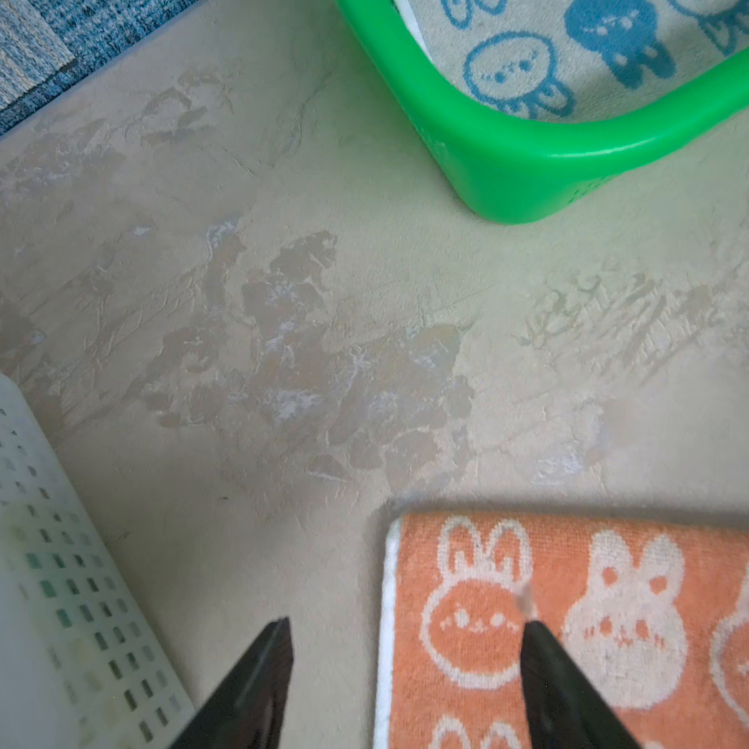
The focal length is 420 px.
Carrying the bunny towel near (744, 641) to the white basket near (65, 675) means a horizontal move to the left in the frame.
In image terms, the vertical direction the bunny towel near (744, 641) must move to reach the green basket near (519, 167) is up.
The photo shows the green basket near (519, 167), relative to the white basket near (65, 675), on the right.
Vertical direction in the photo, the white basket near (65, 675) to the green basket near (519, 167): up.
